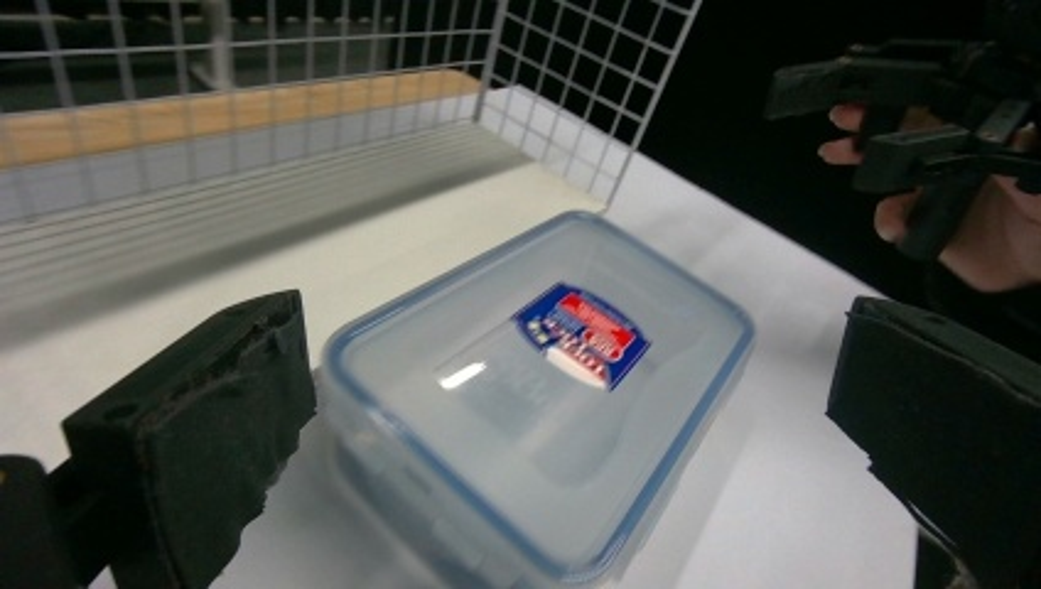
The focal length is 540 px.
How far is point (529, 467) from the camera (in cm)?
17.6
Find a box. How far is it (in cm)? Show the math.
Position in the image: (526, 386)
Endpoints: (383, 307), (669, 493)
Apparent span = √((669 − 383)² + (493 − 307)²) = 341 px
Real span ≈ 12.6 cm
Distance = focal length × real span ÷ apparent span = 540 × 12.6 ÷ 341 = 20.0 cm
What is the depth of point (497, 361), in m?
0.20
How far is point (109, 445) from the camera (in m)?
0.05
